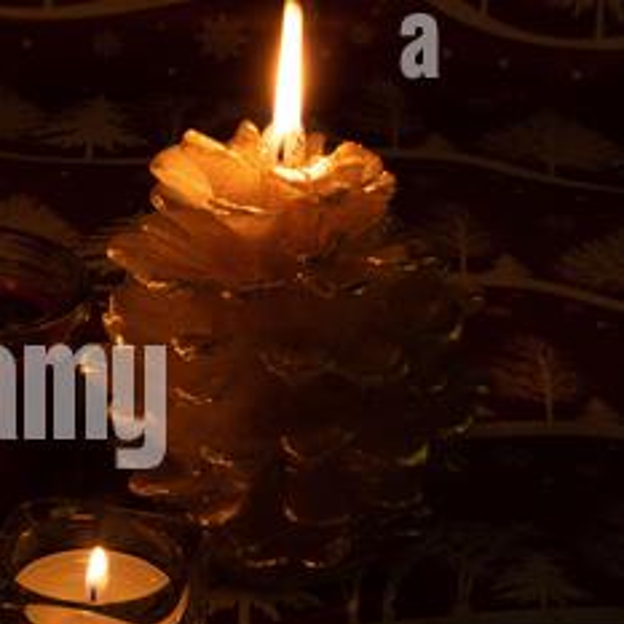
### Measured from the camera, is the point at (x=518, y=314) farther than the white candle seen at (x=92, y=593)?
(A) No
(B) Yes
(B) Yes

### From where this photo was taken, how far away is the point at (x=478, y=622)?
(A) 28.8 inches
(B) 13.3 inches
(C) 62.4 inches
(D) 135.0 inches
(A) 28.8 inches

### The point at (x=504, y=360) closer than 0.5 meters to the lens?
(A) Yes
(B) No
(B) No

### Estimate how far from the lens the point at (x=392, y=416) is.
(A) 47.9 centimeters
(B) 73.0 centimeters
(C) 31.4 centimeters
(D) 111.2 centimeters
(B) 73.0 centimeters

